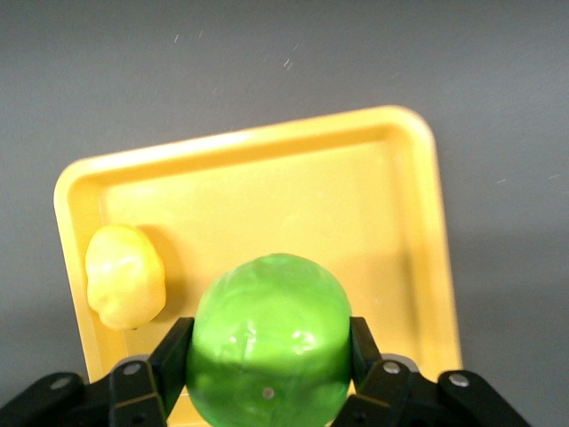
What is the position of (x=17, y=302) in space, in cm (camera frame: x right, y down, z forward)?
(-27.0, 8.8, 34.1)

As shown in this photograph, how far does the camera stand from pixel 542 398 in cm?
31.3

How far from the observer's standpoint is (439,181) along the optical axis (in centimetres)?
30.4

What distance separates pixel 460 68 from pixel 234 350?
0.300 m

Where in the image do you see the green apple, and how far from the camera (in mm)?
(269, 343), 117 mm

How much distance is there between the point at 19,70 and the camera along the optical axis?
323mm

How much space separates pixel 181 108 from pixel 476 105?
263 mm

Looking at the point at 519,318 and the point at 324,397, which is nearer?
the point at 324,397

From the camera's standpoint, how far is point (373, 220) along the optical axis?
0.309 m

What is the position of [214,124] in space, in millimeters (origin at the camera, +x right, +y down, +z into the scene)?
(-66, -83, 314)

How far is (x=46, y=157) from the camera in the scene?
327 millimetres

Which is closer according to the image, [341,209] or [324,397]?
[324,397]

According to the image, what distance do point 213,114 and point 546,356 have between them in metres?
0.374

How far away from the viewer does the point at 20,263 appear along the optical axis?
13.29 inches

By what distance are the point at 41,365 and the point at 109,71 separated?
0.299m

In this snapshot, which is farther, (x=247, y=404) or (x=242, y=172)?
(x=242, y=172)

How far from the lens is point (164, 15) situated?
0.310 metres

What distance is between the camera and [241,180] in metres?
0.315
